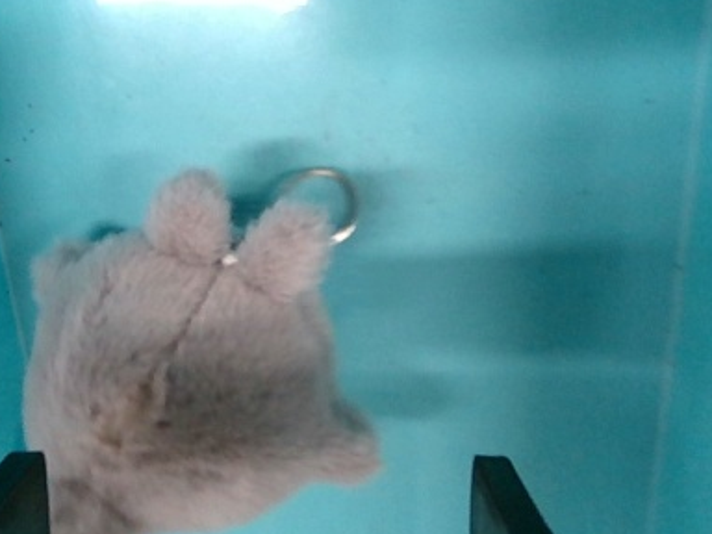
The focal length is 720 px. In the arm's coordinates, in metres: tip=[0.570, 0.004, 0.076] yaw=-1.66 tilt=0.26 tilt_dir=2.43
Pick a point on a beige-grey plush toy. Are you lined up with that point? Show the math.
Beige-grey plush toy: at (186, 384)
Spot straight below the gripper: (267, 471)
Offset right in the image ≈ -0.019 m
Offset up in the image ≈ 0.022 m
Image right, in the arm's axes = (cos(yaw), sin(yaw)) = (cos(-1.66), sin(-1.66)) = (-0.089, -0.996)
Image up, in the arm's axes = (-sin(yaw), cos(yaw)) = (0.996, -0.089)
Move = offset right × image right + offset up × image up = -0.019 × (-0.089, -0.996) + 0.022 × (0.996, -0.089) = (0.024, 0.017) m
New position = tip + move = (0.570, 0.004) + (0.024, 0.017) = (0.594, 0.021) m
Length of the move = √(0.024² + 0.017²) = 0.029 m
Lined up (within 0.02 m)? 0.029 ≥ 0.02, so no
